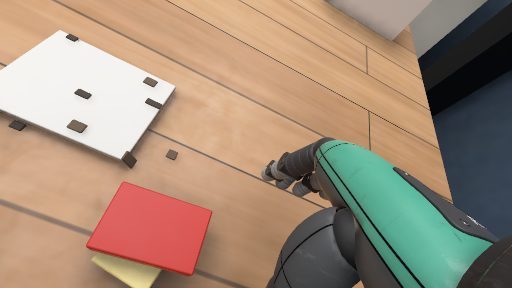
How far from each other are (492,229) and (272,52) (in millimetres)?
1207

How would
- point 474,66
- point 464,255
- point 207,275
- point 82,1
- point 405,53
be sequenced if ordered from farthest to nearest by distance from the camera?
1. point 474,66
2. point 405,53
3. point 82,1
4. point 207,275
5. point 464,255

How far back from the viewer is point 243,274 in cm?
26.9

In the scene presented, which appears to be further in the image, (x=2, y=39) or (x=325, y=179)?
(x=2, y=39)

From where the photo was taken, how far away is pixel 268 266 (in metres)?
0.283

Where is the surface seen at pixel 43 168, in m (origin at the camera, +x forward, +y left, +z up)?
(0.245, 0.214, -0.025)

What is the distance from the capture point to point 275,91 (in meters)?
0.437

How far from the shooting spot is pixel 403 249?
0.069 m

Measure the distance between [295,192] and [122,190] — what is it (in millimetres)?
159

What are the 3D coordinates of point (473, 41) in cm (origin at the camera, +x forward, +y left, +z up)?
(121.1, -107.9, 50.8)

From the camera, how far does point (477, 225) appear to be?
0.076m

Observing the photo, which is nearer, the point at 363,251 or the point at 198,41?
the point at 363,251

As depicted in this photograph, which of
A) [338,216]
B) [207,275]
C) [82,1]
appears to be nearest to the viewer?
[338,216]

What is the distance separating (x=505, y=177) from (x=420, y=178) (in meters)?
0.948

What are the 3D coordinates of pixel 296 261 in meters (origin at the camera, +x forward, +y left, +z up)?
(0.096, -0.016, -0.046)

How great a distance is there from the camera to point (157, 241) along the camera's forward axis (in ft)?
0.705

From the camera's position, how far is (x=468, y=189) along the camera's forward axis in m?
1.166

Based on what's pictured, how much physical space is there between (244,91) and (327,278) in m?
0.349

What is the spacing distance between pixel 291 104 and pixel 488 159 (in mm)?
1252

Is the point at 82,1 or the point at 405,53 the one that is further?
the point at 405,53

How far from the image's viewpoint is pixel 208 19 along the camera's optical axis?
0.464m

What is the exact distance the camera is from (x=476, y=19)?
1.570 metres

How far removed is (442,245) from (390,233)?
1.3 cm
